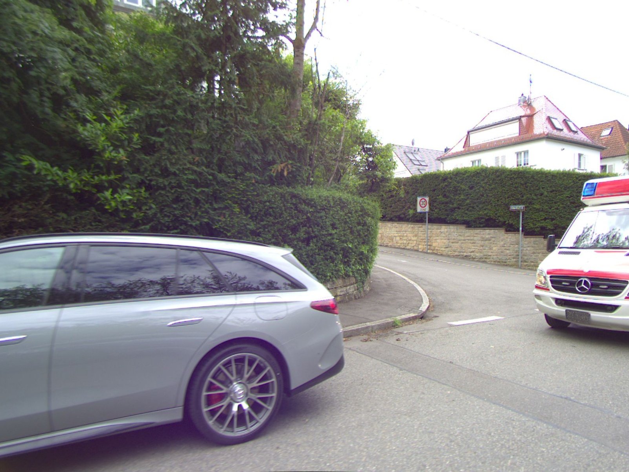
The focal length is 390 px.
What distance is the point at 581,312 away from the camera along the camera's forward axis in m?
6.03

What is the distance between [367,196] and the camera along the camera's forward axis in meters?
10.1

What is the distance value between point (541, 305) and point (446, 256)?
46.2ft

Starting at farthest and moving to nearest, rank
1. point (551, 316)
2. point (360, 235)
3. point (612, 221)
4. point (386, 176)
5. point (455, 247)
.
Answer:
point (455, 247), point (386, 176), point (360, 235), point (612, 221), point (551, 316)

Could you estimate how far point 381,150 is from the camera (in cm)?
1033

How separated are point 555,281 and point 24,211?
8.26 m

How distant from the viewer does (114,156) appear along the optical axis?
5585 millimetres

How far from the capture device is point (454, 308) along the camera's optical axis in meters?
8.72

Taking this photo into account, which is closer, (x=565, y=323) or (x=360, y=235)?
(x=565, y=323)

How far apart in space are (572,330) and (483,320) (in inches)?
56.7

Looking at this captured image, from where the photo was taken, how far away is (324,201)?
783 cm

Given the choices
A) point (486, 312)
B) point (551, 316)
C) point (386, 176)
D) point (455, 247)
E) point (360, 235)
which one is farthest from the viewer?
point (455, 247)

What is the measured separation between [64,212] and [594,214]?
9517 mm

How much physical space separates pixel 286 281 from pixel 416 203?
19.6m

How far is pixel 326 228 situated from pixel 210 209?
2.50 meters

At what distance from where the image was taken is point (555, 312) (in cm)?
641

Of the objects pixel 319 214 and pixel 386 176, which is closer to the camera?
pixel 319 214

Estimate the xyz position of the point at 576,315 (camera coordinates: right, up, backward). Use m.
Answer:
(4.12, -1.19, -6.11)

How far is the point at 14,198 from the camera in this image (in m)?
5.56

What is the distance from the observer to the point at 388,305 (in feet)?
27.2

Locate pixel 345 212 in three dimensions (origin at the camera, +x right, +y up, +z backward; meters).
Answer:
(0.69, 0.51, -8.50)

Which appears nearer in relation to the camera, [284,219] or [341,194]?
[284,219]

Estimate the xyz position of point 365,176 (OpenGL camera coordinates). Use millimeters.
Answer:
(1383, 1539, -10442)
